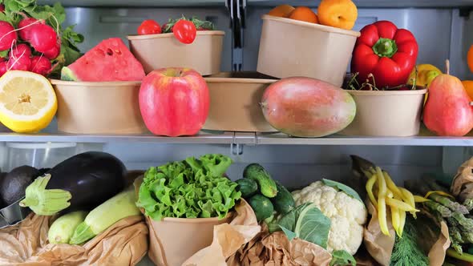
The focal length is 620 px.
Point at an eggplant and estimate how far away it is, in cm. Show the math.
Position in the image: (76, 184)
Edges: (20, 204), (124, 167)
Apparent size = √((124 - 20)² + (204 - 167)²) = 110 px
Real size ≈ 15.7 cm
Depth = focal length · real size / apparent size = 620 · 15.7 / 110 = 88.5 cm
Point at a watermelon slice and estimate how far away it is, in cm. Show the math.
Position in the image: (105, 64)
Edges: (61, 70), (139, 62)
Apparent size = √((139 - 61)² + (70 - 62)²) = 78 px
Real size ≈ 10.4 cm
Depth = focal length · real size / apparent size = 620 · 10.4 / 78 = 82.7 cm
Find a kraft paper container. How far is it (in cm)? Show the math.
Position in the image: (305, 50)
Edges: (260, 44), (350, 55)
Apparent size = √((350 - 260)² + (55 - 44)²) = 91 px
Real size ≈ 12.3 cm
Depth = focal length · real size / apparent size = 620 · 12.3 / 91 = 83.8 cm
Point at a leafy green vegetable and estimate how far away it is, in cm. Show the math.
Position in the image: (188, 189)
Edges: (139, 195), (236, 183)
Apparent size = √((236 - 139)² + (195 - 183)²) = 98 px
Real size ≈ 13.0 cm
Depth = focal length · real size / apparent size = 620 · 13.0 / 98 = 82.2 cm
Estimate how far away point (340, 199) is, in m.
0.880
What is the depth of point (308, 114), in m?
0.803
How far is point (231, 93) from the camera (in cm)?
83.9
